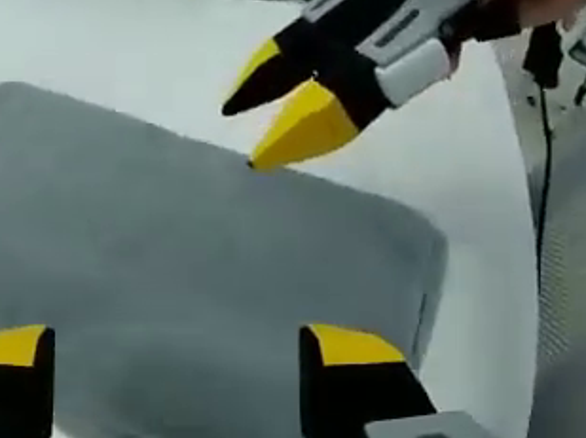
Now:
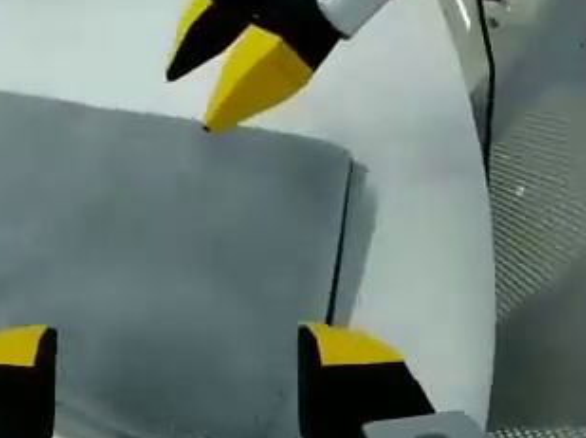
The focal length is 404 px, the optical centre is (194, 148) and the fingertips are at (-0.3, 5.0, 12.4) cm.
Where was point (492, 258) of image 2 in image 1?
[536, 327]
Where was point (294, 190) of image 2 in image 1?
[339, 238]
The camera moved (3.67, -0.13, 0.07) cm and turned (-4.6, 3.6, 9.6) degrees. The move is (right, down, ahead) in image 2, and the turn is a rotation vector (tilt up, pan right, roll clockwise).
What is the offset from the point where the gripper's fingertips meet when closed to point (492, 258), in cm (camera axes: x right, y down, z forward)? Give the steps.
Same point in image 1: (536, 327)
Lens distortion: too large to triangulate
Depth by eye ≈ 16.8 cm
Right of the camera ≈ 16.1 cm
Down from the camera ≈ 5.9 cm
From the fingertips = (right, down, depth) - fingertips = (16.1, 5.9, 16.8) - (-0.3, 5.0, 12.4) = (16.4, 0.9, 4.4) cm
Between the fingers? no
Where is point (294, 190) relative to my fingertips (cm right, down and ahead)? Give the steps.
Same point in image 1: (339, 238)
Lens distortion: too large to triangulate
Depth by eye ≈ 20.8 cm
Right of the camera ≈ 5.3 cm
Down from the camera ≈ 2.2 cm
From the fingertips = (right, down, depth) - fingertips = (5.3, 2.2, 20.8) - (-0.3, 5.0, 12.4) = (5.6, -2.8, 8.4) cm
Between the fingers? no
